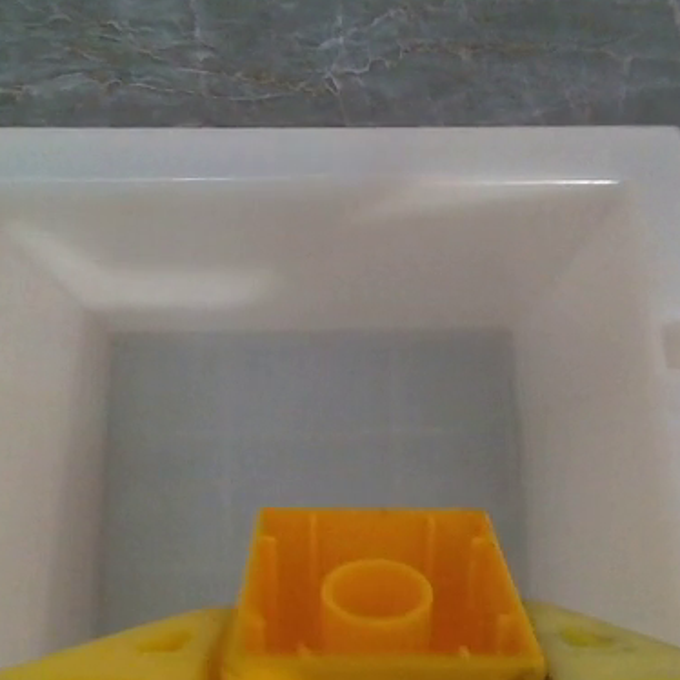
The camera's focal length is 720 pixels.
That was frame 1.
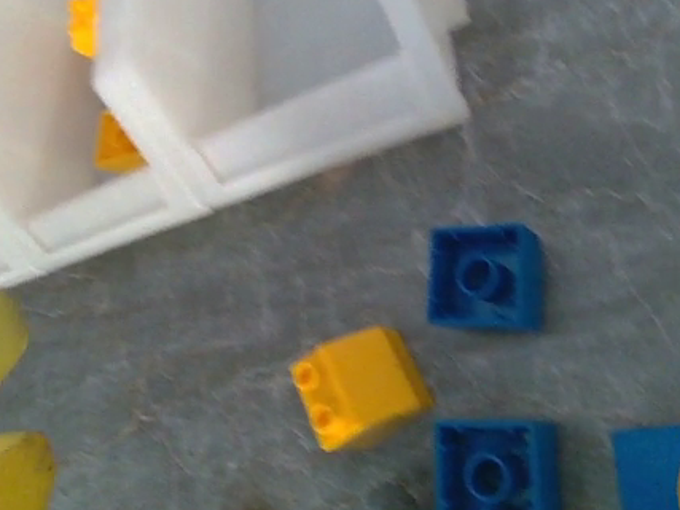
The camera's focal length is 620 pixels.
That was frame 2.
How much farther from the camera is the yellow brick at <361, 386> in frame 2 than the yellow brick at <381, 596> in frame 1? 4.8 inches
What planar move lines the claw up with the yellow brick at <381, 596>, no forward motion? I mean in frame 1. right: 0.1 inches, up: 0.4 inches
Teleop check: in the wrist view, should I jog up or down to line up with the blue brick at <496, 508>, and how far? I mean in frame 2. down: 3.1 inches
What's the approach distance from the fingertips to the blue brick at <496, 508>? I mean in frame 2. approximately 2.3 inches
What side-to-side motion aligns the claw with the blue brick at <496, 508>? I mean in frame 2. right: 1.5 inches
